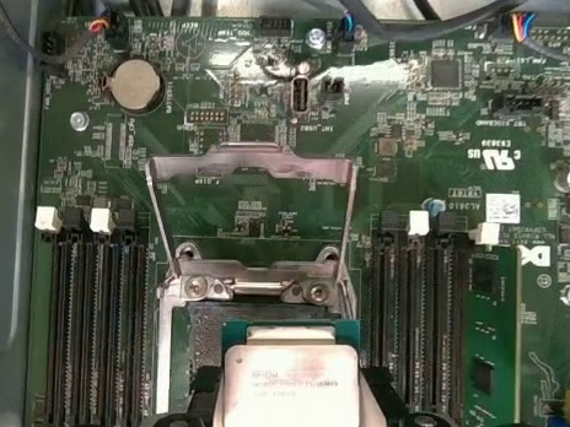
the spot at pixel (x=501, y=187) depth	19.2 cm.
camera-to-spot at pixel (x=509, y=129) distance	19.3 cm.
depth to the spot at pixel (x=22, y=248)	18.5 cm.
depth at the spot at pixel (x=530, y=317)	19.0 cm.
